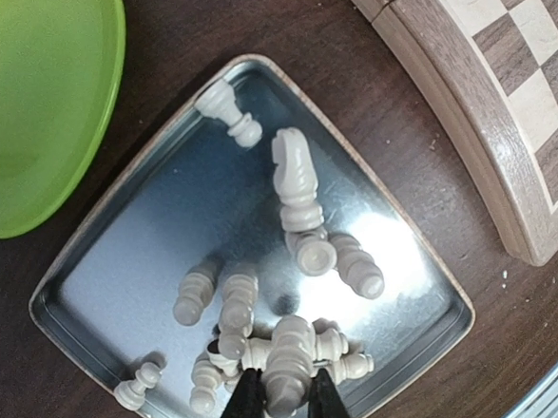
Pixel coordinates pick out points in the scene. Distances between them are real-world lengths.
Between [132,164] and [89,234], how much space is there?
4.3cm

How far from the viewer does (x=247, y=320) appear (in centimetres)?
12.0

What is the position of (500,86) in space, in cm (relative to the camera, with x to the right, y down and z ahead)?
(9.3, -5.2, 10.6)

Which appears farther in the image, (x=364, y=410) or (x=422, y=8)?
(x=364, y=410)

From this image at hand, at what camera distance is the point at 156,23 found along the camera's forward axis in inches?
4.75

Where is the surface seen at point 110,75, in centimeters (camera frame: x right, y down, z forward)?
(-6.6, -5.3, 10.7)

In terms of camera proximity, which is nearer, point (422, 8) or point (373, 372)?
point (422, 8)

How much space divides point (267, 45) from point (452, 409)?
239 millimetres

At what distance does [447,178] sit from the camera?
0.451 ft

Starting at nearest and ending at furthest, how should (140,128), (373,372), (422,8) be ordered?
(422,8), (140,128), (373,372)

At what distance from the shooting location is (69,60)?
116 mm

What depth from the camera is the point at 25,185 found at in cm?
11.9

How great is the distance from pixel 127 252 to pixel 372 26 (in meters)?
0.15

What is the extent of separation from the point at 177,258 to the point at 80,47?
0.357 feet

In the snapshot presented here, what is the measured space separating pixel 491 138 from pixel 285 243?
10.0 cm

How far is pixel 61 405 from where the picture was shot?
0.15 metres

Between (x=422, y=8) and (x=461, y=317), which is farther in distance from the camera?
(x=461, y=317)

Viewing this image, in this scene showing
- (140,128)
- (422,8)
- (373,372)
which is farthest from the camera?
(373,372)

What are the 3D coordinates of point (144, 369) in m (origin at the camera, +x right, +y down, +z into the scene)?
(-0.068, 0.080, 0.137)

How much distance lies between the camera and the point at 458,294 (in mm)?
137

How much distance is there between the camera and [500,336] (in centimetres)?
15.5

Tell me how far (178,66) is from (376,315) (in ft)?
0.48

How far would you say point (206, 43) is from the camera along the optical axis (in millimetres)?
124
